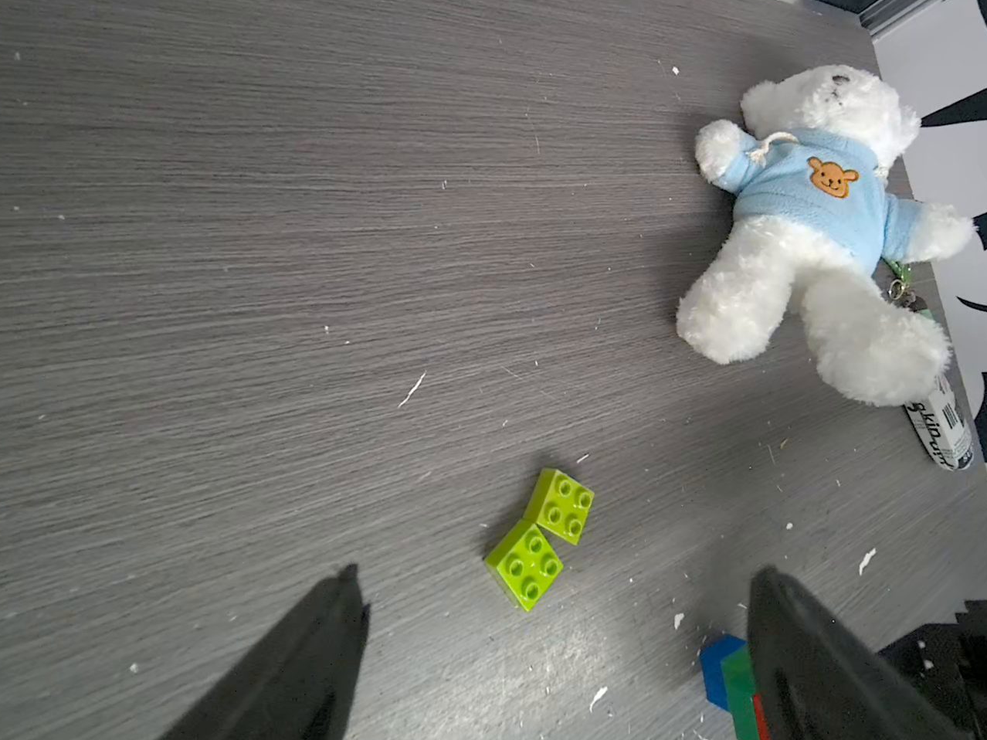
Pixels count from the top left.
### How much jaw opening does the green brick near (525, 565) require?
Approximately 3.7 cm.

